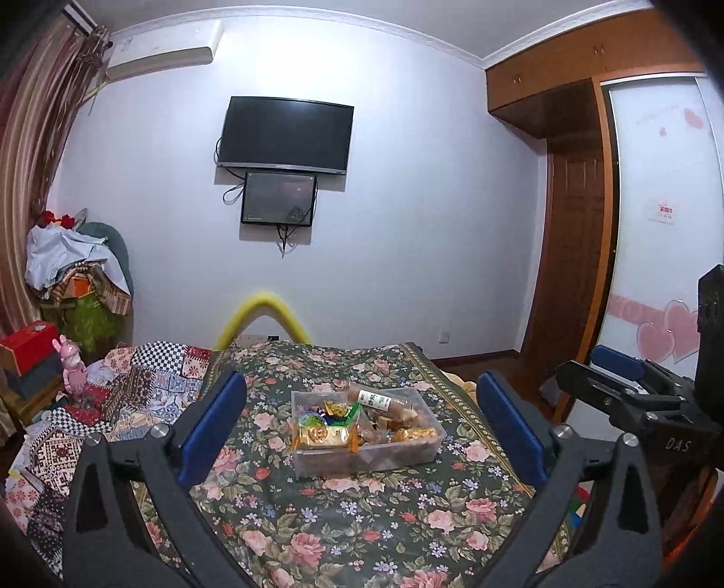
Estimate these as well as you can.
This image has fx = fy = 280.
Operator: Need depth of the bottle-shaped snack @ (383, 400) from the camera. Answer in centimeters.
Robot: 46 centimetres.
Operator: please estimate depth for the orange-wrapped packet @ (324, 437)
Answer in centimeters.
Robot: 37 centimetres.
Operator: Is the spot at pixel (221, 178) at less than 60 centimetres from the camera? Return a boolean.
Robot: False
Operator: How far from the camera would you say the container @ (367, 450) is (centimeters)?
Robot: 38 centimetres.
